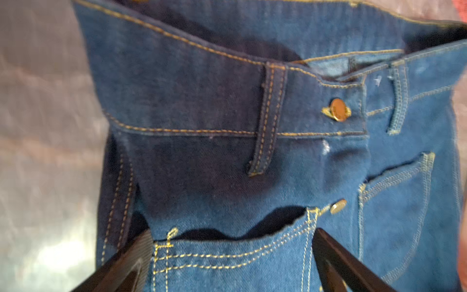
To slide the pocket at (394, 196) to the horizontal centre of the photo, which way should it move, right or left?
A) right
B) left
B
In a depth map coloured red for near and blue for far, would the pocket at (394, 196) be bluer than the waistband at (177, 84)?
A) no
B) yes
B
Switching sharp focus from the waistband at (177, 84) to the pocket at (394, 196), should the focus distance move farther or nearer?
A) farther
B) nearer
A
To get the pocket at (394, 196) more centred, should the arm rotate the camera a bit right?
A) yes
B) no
A
